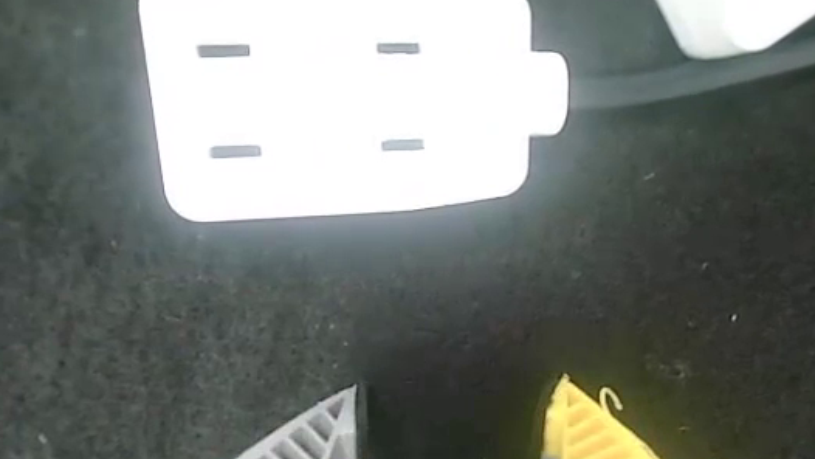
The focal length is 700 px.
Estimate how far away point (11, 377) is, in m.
0.116
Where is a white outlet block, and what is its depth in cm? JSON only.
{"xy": [343, 92], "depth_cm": 8.8}
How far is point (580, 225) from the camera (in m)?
0.116
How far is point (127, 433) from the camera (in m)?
0.120
